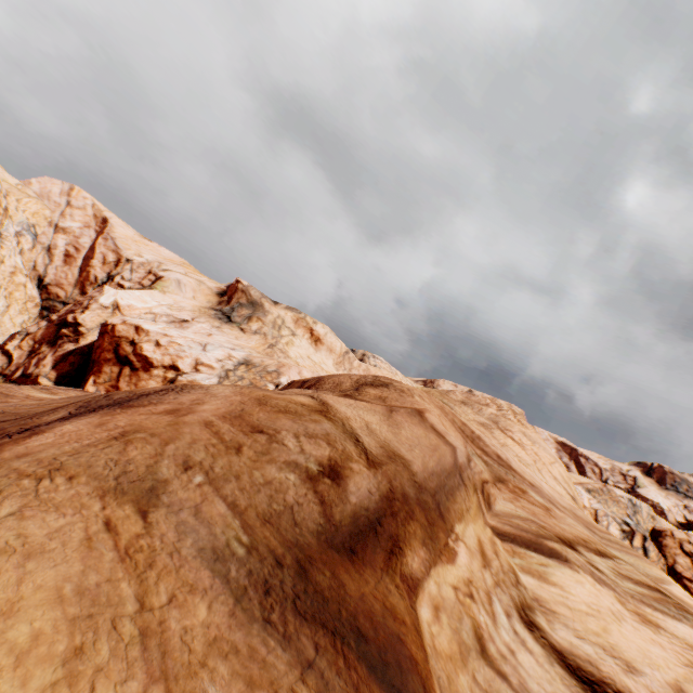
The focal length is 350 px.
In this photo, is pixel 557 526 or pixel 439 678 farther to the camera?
pixel 557 526

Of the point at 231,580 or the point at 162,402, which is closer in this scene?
the point at 231,580

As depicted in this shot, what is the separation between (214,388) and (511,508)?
502cm

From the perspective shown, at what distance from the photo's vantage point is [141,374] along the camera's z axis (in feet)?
74.3

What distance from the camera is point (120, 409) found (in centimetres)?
366

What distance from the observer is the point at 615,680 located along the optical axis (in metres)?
3.13

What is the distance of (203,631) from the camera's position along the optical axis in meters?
1.74

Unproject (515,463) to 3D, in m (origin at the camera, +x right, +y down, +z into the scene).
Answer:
(3.77, 2.62, 7.71)

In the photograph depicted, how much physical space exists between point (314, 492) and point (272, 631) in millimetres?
1352

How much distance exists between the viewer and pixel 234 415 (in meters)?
4.16

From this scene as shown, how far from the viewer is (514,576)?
13.3ft

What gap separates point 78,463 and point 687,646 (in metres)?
5.90

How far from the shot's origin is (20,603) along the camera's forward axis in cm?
129

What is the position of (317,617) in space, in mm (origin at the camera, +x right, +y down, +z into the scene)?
(-181, 1712, 2188)

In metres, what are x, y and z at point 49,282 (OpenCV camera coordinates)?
(-29.84, -6.47, 34.78)

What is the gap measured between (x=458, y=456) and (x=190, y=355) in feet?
72.5

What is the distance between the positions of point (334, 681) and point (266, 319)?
115ft

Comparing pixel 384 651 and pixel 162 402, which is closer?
pixel 384 651

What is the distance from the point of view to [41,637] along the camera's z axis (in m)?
1.24

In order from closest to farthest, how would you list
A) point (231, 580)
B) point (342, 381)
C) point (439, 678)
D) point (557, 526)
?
1. point (231, 580)
2. point (439, 678)
3. point (557, 526)
4. point (342, 381)

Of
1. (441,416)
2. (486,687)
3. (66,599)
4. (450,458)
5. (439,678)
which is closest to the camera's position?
(66,599)

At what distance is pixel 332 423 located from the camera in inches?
169

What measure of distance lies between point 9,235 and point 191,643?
43.4 meters
